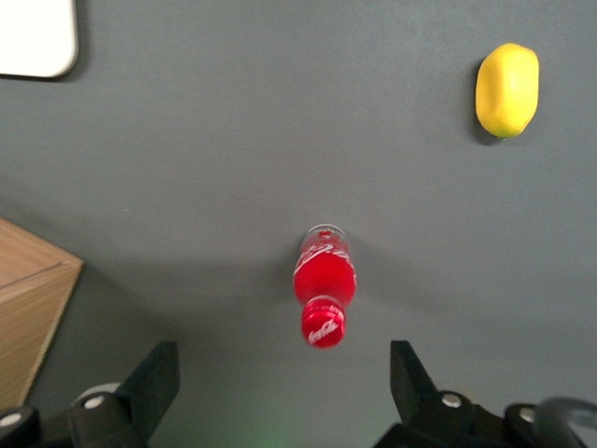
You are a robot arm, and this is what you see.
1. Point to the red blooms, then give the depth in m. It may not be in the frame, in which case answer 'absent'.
absent
2. How far away does the spot at pixel <267, 160> sit from the point where this was shot? Measure in m. No need to be exact.
0.38
3. Give a pixel on the coke bottle, and its distance along the optical axis in m. It may not be in the frame, in which case answer 'absent'.
<324, 297>, 0.22 m
